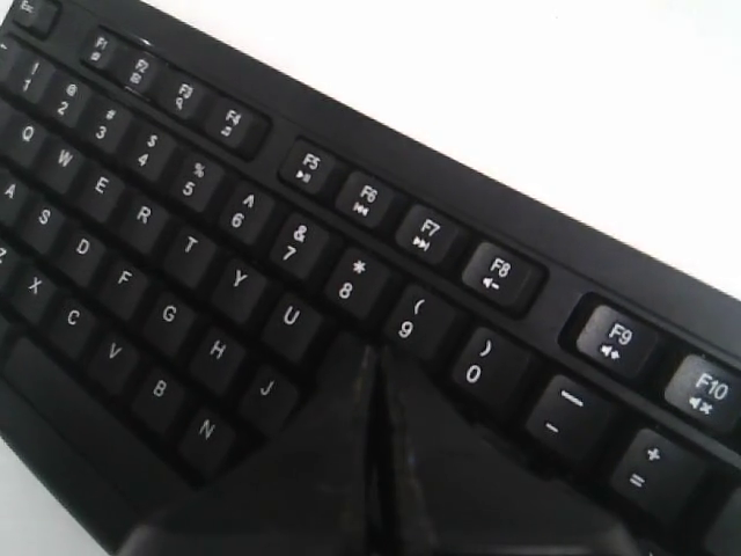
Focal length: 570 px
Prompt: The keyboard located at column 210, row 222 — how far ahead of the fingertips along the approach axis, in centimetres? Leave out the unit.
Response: 5.7

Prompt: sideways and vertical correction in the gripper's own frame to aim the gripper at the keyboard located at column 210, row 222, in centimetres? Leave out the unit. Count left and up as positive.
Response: 4.7, 2.5

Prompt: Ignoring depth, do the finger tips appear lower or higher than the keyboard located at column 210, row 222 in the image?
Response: lower

